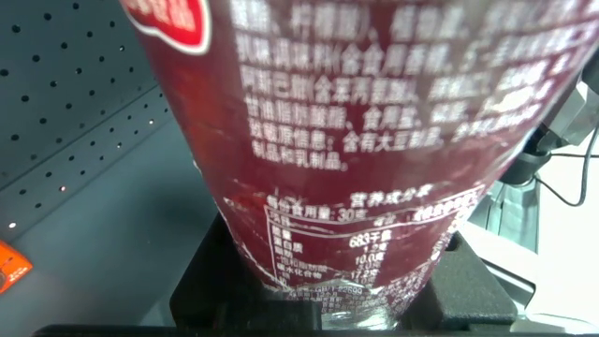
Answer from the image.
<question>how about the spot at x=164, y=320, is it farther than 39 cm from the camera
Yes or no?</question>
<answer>no</answer>
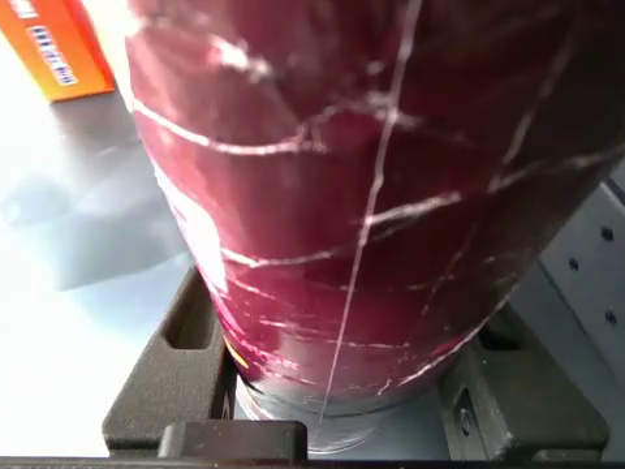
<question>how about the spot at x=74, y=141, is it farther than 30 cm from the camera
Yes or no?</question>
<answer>no</answer>
